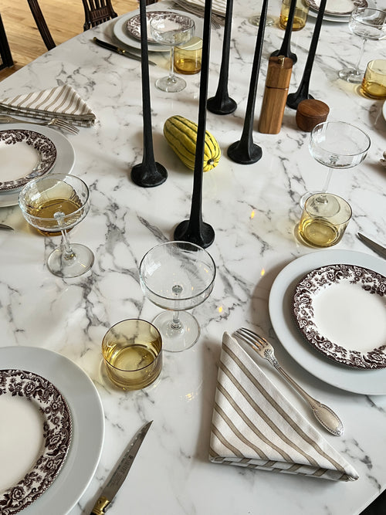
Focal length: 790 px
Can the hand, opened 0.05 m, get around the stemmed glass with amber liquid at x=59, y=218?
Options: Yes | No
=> No
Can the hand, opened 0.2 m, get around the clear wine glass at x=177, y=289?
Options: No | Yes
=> Yes
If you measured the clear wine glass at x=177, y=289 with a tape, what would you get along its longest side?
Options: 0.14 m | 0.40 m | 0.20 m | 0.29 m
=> 0.14 m
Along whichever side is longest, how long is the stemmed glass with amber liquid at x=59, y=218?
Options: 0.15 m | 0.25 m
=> 0.15 m
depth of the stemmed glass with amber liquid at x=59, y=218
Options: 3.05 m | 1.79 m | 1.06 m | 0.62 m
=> 1.06 m
